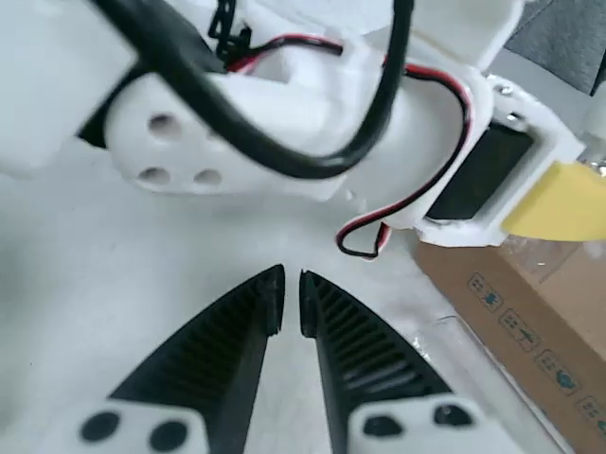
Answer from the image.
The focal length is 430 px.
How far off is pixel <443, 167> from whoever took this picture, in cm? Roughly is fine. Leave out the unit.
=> 11
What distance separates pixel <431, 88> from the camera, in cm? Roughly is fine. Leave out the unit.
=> 11
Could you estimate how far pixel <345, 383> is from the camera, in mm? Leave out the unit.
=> 88
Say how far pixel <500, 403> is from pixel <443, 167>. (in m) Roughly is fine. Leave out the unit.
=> 0.15
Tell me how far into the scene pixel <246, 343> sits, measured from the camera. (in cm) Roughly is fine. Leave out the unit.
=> 10
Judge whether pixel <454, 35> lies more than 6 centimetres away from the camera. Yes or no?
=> yes
